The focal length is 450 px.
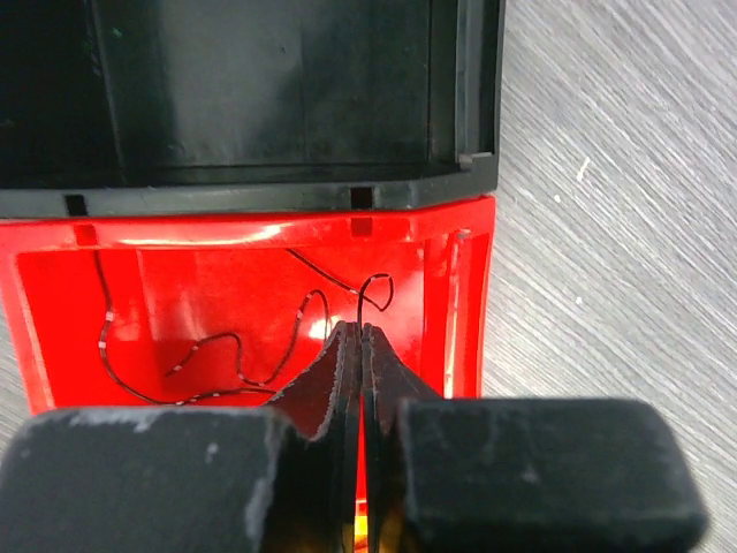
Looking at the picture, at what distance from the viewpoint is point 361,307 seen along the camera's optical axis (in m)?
0.229

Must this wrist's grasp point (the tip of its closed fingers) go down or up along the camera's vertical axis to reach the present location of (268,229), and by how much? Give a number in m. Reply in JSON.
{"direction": "up", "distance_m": 0.034}

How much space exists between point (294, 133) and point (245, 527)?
7.75 inches

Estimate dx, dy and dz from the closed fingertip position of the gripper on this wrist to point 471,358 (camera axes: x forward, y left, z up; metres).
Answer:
(0.052, -0.049, -0.017)

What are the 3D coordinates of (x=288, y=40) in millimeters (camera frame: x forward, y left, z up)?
(194, 35, 103)

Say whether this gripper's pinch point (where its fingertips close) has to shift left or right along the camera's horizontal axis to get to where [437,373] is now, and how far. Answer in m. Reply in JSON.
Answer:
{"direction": "right", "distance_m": 0.034}

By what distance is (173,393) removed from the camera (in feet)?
0.795

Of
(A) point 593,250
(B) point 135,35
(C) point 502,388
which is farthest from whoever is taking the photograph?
(C) point 502,388

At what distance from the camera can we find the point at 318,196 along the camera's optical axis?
0.454ft

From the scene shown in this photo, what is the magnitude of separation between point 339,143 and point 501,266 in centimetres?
10.0

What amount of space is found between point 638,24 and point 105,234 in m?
0.229

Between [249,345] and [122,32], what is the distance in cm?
15.4

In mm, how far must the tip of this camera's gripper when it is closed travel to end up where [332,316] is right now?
85

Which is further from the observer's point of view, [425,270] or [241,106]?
[425,270]

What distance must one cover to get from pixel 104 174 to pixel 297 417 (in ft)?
0.519

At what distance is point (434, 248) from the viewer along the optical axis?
0.679 feet

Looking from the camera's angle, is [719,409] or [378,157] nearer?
[378,157]

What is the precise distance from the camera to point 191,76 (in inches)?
7.80

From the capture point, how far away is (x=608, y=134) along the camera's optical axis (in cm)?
20.9

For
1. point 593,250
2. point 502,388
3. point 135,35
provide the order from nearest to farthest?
point 135,35, point 593,250, point 502,388

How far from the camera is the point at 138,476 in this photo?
31mm

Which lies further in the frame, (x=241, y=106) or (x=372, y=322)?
(x=372, y=322)

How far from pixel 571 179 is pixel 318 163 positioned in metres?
0.120

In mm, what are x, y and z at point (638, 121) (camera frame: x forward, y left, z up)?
(207, -124, 73)

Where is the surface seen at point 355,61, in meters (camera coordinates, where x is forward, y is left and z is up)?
(0.197, 0.006, 0.095)

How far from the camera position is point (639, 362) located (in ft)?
0.802

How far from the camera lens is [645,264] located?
0.747 ft
